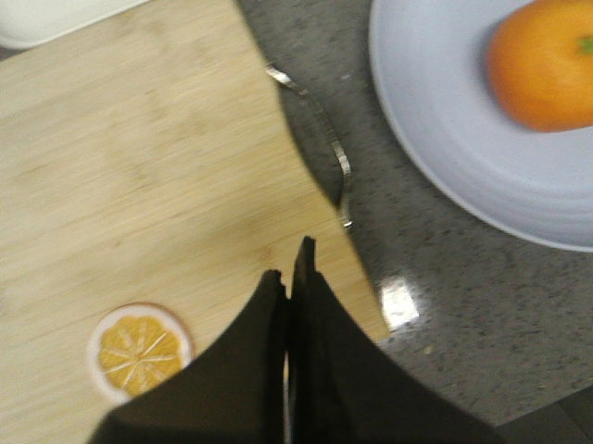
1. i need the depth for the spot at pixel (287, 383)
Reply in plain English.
The spot at pixel (287, 383) is at a depth of 0.114 m.
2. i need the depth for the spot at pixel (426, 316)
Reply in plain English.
The spot at pixel (426, 316) is at a depth of 0.264 m.
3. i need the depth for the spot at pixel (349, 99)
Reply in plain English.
The spot at pixel (349, 99) is at a depth of 0.281 m.
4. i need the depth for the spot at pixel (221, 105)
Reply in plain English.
The spot at pixel (221, 105) is at a depth of 0.268 m.
